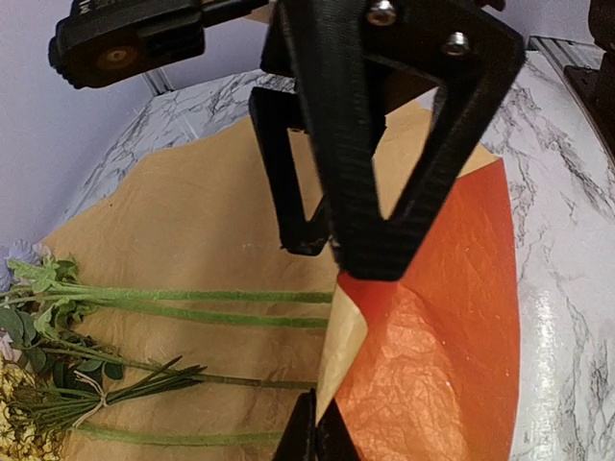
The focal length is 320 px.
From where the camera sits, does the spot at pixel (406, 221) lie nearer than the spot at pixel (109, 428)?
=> Yes
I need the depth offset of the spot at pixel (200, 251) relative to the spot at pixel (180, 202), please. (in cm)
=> I'd say -4.7 cm.
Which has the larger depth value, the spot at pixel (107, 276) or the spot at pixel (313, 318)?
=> It's the spot at pixel (107, 276).
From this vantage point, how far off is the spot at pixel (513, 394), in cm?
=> Looks like 14.9 cm.
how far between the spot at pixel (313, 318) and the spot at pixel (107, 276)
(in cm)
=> roughly 23.1 cm
